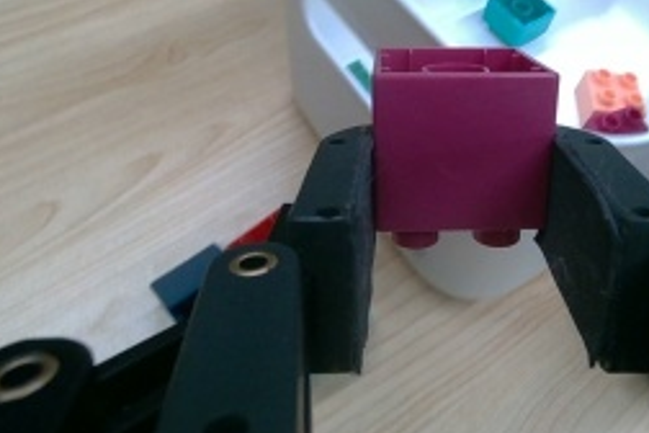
The span of the magenta block from edge to edge is 0.030 meters.
The distance between the lens and the magenta block is 0.095 meters.
